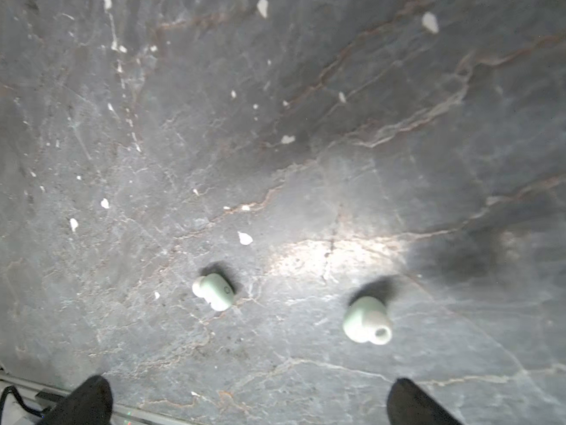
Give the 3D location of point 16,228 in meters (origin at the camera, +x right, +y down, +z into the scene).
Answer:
(-0.267, 0.015, 0.261)

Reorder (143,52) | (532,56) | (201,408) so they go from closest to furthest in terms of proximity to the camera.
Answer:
1. (532,56)
2. (143,52)
3. (201,408)

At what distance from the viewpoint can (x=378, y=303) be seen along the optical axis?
13.8 cm

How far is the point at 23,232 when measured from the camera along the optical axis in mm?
258

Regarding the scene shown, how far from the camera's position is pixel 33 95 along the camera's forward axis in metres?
0.184

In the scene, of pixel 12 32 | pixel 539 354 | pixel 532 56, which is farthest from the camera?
pixel 12 32

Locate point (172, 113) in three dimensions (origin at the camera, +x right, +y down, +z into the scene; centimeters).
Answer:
(-5.8, -4.8, 14.7)

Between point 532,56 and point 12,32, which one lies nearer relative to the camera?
point 532,56

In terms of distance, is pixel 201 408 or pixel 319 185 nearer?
pixel 319 185

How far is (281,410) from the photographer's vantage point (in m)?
0.193

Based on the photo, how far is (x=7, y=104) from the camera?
0.198 m

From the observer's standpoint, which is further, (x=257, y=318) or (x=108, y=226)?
(x=108, y=226)

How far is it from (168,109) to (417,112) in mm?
114

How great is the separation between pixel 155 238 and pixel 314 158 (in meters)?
0.119

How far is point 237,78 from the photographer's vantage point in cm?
12.9

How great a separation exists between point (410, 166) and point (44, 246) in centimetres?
30.7

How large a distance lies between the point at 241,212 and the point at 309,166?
1.71 inches

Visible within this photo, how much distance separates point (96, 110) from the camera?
166mm

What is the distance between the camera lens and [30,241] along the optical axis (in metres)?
0.258

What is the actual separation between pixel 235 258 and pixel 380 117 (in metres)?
0.099

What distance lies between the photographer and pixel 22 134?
203mm

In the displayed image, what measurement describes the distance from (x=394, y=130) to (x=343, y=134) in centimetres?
1.8

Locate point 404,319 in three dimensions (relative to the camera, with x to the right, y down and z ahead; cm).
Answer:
(5.5, 4.6, 13.7)
